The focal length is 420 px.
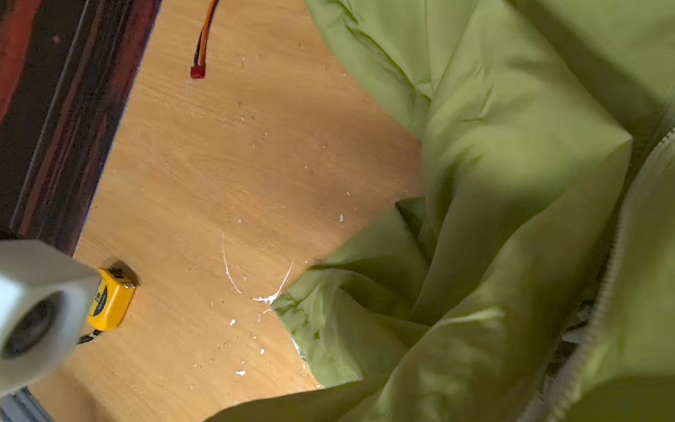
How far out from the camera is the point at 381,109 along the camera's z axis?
1.232ft

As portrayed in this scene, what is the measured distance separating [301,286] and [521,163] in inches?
8.13

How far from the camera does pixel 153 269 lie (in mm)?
503

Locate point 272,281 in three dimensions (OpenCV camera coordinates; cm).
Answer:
(-5.8, 6.4, 40.5)

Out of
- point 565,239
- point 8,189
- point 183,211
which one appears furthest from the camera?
point 8,189

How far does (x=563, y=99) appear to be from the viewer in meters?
0.199

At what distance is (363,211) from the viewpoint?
36.4 cm

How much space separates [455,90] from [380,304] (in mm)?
137

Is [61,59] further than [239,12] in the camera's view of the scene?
Yes

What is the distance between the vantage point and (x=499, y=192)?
225 millimetres

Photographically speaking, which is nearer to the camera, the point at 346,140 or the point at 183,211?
the point at 346,140

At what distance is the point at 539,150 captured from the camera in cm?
20.5

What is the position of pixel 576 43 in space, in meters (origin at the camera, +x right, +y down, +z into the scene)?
(0.145, -0.094, 0.245)

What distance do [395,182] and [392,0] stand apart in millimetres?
136

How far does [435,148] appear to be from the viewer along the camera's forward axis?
0.264 m

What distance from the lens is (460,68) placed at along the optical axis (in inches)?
9.96

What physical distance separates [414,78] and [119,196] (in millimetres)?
399

